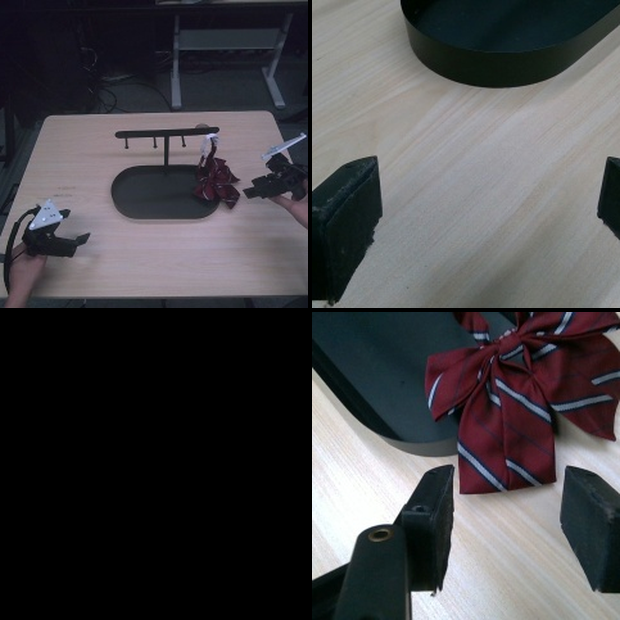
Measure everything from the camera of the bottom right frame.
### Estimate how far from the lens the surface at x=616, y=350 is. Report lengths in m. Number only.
0.179

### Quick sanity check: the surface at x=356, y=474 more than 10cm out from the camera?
yes

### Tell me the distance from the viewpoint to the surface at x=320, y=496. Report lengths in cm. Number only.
22.3

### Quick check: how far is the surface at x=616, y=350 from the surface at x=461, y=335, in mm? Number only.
123

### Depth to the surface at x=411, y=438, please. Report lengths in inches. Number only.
8.6

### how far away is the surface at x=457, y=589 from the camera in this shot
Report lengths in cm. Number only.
18.1

